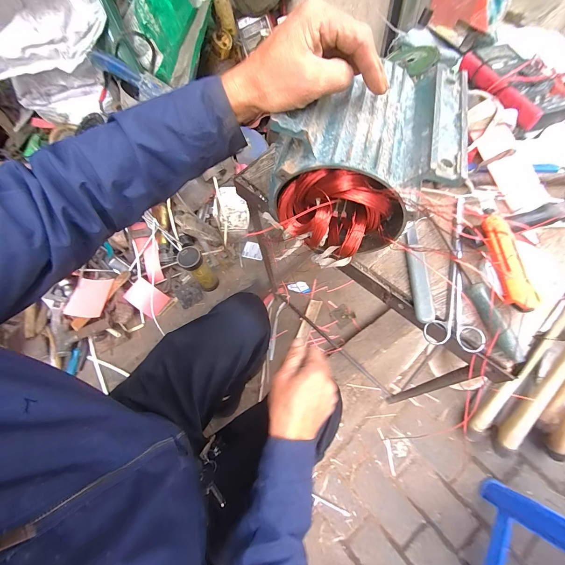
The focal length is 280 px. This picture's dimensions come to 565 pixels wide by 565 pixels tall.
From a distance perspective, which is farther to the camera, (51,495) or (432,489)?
(432,489)

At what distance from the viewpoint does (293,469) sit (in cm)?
32.3

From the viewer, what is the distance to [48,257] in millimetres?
276

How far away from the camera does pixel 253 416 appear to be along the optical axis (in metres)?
0.58

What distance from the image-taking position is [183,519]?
281 mm

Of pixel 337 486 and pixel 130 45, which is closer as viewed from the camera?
pixel 130 45

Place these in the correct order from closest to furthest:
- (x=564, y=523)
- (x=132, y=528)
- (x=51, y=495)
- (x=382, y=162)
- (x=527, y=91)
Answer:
(x=51, y=495), (x=132, y=528), (x=382, y=162), (x=527, y=91), (x=564, y=523)

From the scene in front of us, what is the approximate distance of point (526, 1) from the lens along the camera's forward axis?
1.40 meters

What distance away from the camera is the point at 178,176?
31.5 cm

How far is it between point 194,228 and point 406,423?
1024 mm

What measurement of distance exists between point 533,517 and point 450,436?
0.855 ft

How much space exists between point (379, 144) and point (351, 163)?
0.144 feet

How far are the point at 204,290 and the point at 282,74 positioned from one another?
762 millimetres

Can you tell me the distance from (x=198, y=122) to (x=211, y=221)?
0.75 metres

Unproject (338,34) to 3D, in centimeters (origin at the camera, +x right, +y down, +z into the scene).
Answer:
(4.7, -20.7, 23.4)

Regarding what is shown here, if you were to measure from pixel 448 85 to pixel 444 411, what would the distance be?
1.08 metres

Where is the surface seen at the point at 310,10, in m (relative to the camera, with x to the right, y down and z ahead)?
(0.023, -0.218, 0.223)

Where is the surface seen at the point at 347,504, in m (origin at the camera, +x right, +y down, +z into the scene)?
(0.218, 0.749, 0.939)

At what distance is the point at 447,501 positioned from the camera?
3.023ft

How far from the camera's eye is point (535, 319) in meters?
0.36

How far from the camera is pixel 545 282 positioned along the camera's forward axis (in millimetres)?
376

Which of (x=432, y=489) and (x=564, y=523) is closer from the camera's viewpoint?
(x=564, y=523)

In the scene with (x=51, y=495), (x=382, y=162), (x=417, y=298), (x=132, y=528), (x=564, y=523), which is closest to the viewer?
(x=51, y=495)
